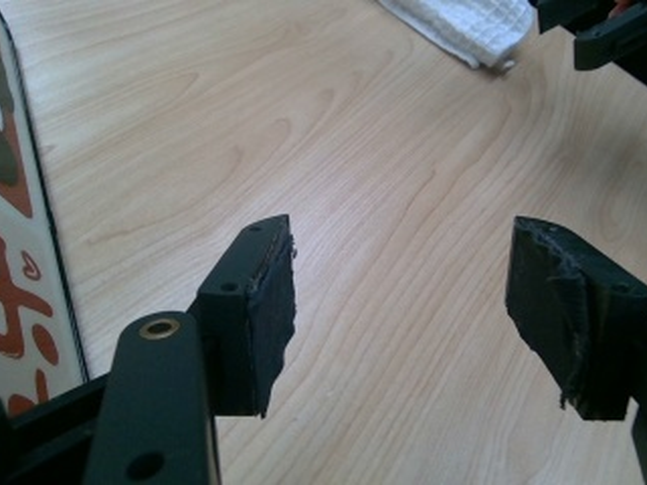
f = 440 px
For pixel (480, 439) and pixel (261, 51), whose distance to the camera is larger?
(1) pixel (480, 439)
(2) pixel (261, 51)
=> (2)
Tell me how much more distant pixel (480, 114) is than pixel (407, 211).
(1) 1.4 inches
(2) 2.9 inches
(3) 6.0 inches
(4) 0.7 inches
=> (2)
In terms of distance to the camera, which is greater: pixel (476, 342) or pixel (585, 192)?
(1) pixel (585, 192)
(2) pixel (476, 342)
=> (1)
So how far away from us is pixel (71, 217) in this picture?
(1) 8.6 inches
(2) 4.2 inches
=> (1)
